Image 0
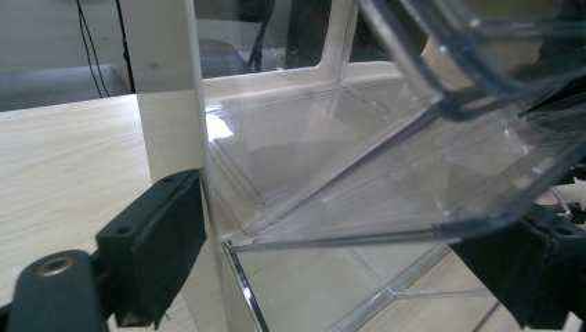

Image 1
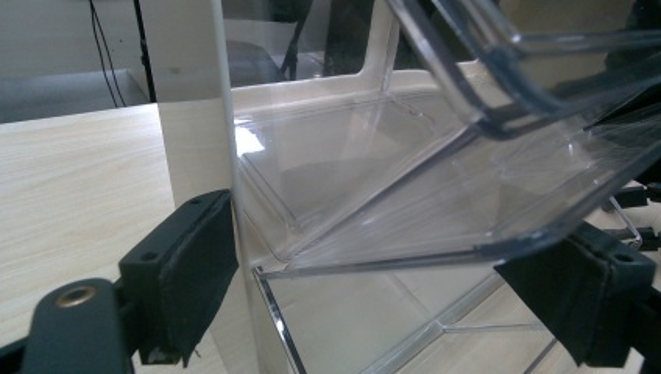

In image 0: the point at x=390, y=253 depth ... 26.9 cm
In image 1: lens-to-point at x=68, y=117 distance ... 35.9 cm
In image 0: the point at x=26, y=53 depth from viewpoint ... 120.8 cm
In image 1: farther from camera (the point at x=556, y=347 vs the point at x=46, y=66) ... the point at x=46, y=66
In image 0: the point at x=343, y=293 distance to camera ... 23.2 cm
